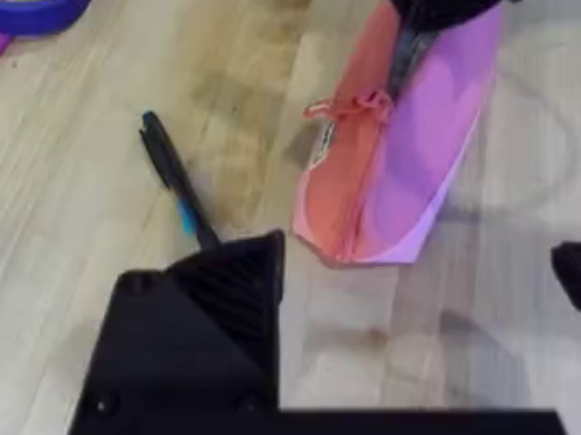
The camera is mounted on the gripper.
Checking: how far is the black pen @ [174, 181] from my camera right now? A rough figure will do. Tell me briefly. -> That's 374 mm.
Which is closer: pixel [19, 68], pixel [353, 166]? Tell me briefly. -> It looks like pixel [353, 166] is nearer.
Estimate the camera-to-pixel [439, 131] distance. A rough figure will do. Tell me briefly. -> Close to 320 mm.
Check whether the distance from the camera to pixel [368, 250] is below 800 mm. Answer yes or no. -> Yes
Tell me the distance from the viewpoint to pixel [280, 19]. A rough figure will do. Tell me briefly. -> Roughly 439 mm from the viewpoint.
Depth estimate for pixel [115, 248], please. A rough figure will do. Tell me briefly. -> About 364 mm.
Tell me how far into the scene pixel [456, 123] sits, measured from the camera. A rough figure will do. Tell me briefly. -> It's 332 mm away.
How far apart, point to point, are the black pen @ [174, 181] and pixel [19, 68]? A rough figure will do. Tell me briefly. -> 150 mm or so.
